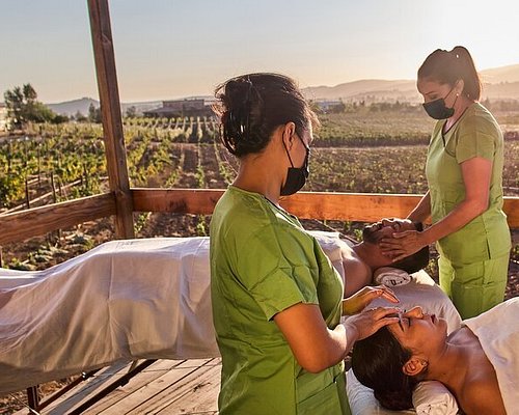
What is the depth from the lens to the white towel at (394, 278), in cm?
189.6
